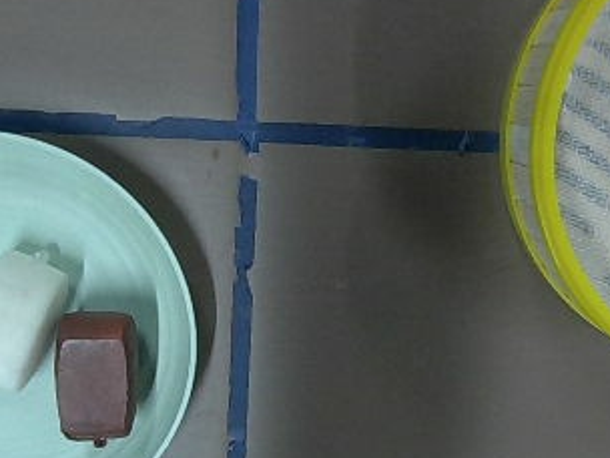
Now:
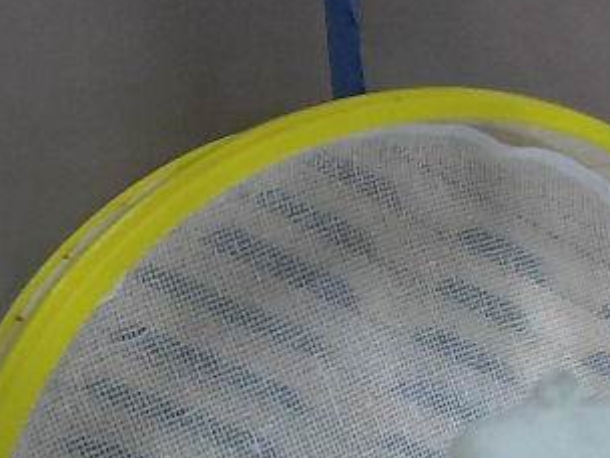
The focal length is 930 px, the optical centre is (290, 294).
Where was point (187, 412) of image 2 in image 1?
out of view
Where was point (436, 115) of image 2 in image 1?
out of view
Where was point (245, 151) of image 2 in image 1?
out of view
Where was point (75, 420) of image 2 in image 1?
[601, 29]
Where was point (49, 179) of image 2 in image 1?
out of view
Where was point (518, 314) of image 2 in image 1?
out of view
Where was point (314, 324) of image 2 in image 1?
out of view
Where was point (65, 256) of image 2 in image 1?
out of view
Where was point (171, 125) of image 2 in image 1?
out of view
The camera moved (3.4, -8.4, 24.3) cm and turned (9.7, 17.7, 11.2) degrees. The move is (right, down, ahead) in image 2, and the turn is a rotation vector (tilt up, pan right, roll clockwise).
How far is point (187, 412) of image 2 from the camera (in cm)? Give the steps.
Same point in image 1: out of view, so can't triangulate
Depth ≈ 21.5 cm
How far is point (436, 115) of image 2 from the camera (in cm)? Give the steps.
Same point in image 1: out of view, so can't triangulate
Depth ≈ 20.5 cm
